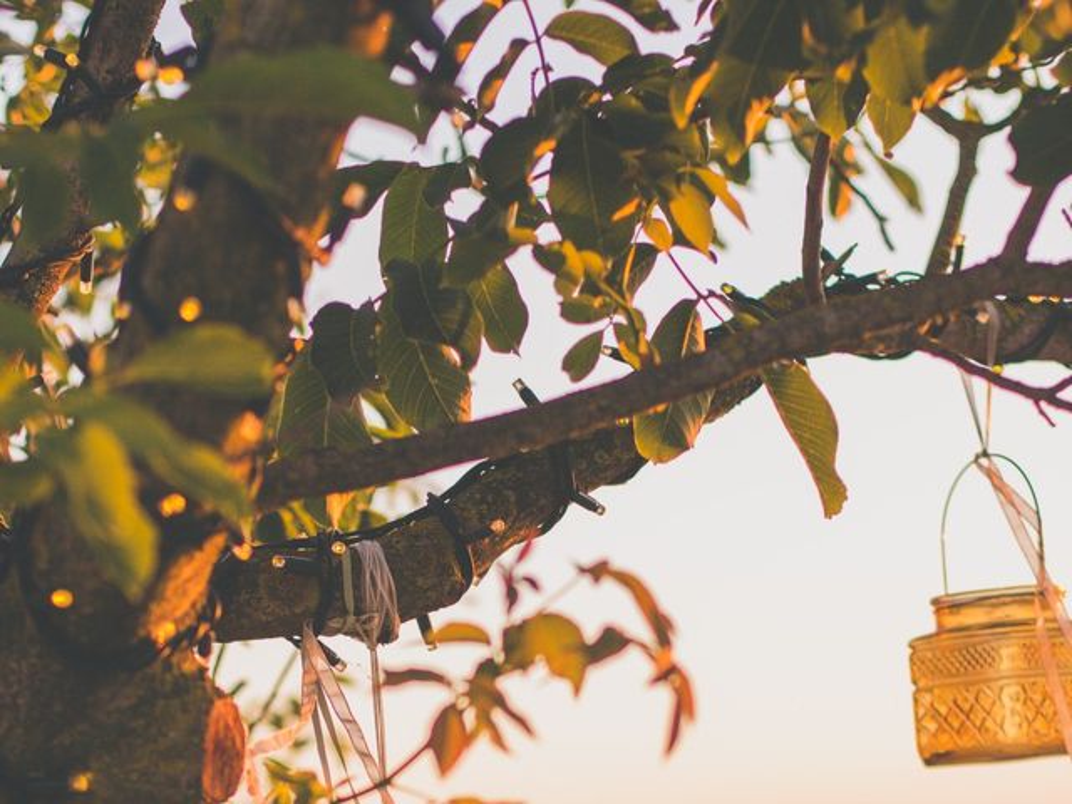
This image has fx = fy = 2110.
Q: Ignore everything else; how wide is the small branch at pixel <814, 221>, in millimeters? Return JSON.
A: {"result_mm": 13}
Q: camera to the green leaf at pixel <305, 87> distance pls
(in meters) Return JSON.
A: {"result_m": 0.983}
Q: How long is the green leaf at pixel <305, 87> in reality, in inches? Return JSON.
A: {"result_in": 4.0}
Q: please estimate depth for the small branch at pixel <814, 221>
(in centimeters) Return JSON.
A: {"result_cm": 157.7}
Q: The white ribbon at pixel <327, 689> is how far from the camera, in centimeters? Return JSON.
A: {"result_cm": 164.3}
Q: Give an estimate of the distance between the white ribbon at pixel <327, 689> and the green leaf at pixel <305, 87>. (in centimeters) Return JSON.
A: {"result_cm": 75.9}
